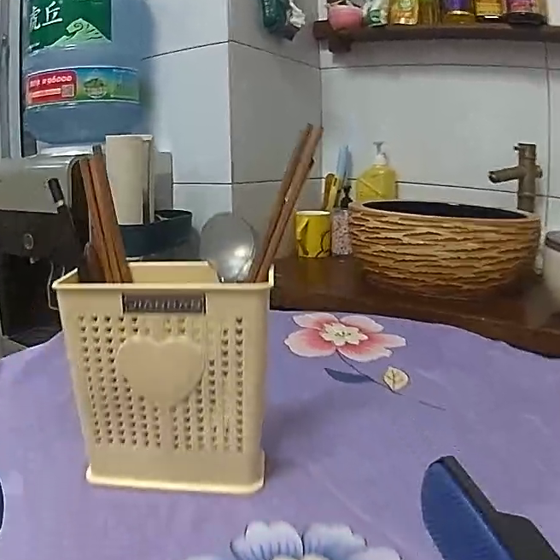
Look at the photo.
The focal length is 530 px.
What's the as-the-crow-flies distance from the cream perforated utensil holder at pixel (164, 350) to the grey metal spoon at pixel (230, 238)? Answer in a sentence. -> The vector from the cream perforated utensil holder at pixel (164, 350) to the grey metal spoon at pixel (230, 238) has a length of 9.5 centimetres.
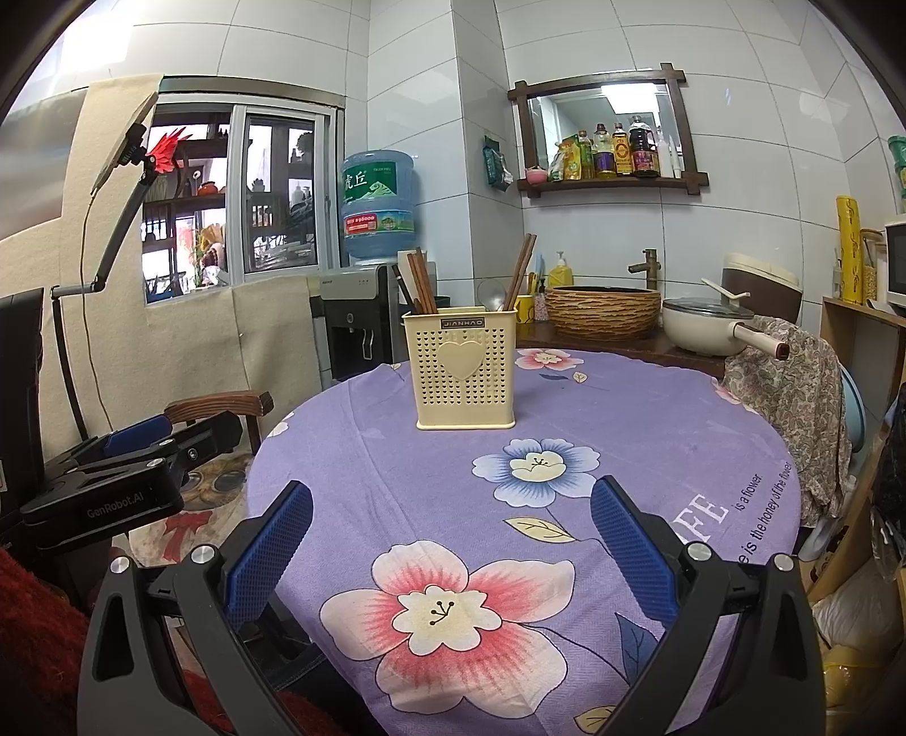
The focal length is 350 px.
What's the as-the-crow-flies distance from the woven basket at pixel (602, 312) to the purple flowered cloth at pixel (454, 576)? Answer in a sentence. -> The vector from the woven basket at pixel (602, 312) to the purple flowered cloth at pixel (454, 576) has a length of 84.3 centimetres.
